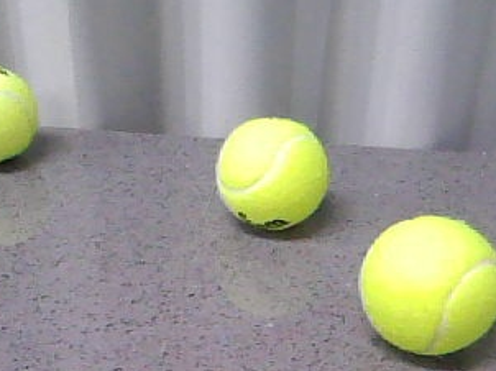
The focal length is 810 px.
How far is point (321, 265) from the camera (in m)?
0.46
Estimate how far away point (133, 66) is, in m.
0.62
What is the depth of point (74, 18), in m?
0.58
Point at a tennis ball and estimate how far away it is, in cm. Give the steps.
Location: (432, 274)
Opposite edges: (432, 217), (432, 353)
Size in pixels = 353 - 217 = 136 px
True size ≈ 6.3 cm
Depth = focal length · true size / size in pixels = 810 · 6.3 / 136 = 37.5 cm
